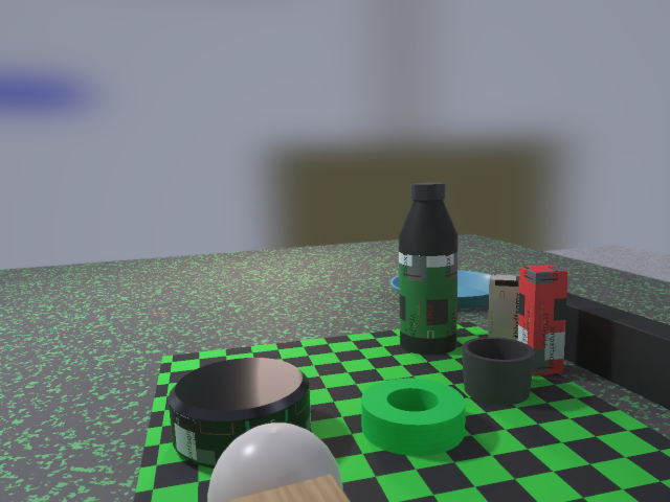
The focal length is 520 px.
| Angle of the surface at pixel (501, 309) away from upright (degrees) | 0 |
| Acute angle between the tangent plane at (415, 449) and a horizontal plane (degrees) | 90 |
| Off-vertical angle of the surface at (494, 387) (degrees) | 4 |
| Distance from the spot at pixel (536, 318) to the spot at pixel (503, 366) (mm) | 63 |
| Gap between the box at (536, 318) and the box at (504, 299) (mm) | 30 |
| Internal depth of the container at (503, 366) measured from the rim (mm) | 29 |
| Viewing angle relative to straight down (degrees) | 80 |
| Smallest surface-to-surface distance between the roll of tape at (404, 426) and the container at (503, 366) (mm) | 27 |
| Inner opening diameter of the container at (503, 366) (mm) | 42 |
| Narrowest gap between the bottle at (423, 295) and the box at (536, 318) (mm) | 56 |
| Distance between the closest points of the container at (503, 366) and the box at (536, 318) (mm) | 16 |
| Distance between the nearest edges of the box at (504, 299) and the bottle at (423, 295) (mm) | 27 |
